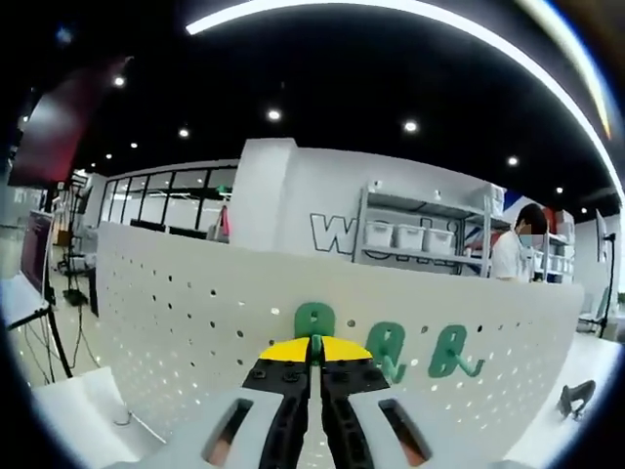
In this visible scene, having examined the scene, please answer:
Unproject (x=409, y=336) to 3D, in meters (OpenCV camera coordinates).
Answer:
(0.063, 0.064, 0.117)

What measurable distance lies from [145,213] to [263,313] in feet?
17.419

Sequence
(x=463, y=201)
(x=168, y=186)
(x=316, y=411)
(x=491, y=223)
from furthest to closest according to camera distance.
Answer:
(x=168, y=186) → (x=463, y=201) → (x=491, y=223) → (x=316, y=411)

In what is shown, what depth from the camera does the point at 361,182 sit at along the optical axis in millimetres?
2593

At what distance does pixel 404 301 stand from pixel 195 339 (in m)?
0.166

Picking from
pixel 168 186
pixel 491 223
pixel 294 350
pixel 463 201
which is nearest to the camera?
pixel 294 350

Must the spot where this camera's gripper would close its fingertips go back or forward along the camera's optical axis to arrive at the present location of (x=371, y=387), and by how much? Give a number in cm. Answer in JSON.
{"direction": "back", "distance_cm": 7.0}

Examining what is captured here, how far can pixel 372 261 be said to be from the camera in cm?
238.9

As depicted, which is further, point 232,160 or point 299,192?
point 232,160

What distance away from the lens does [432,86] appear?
58.72 inches

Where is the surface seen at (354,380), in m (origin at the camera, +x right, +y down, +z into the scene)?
(0.015, 0.052, 0.063)

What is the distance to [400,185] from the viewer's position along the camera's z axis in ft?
8.337

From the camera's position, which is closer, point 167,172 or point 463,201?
point 463,201

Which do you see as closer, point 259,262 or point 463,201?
point 259,262

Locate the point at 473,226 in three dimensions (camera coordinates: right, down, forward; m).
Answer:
(2.265, -0.218, 2.329)

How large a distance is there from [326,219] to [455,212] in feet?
5.421

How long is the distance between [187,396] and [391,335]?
0.697 feet

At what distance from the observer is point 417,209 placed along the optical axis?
7.450 feet

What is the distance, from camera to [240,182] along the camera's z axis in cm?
251.0

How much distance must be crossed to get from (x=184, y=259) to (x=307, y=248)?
7.964ft

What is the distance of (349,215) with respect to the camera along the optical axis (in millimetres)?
2558

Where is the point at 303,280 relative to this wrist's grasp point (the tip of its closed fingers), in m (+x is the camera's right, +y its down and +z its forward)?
(-0.019, -0.030, 0.002)

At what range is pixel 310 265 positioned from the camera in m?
0.130

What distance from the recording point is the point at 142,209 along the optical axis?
3649 mm

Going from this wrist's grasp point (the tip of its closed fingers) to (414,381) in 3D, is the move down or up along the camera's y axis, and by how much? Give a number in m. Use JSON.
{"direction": "down", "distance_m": 0.048}

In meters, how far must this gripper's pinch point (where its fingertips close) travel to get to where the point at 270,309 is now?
0.042

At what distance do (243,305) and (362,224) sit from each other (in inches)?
73.22
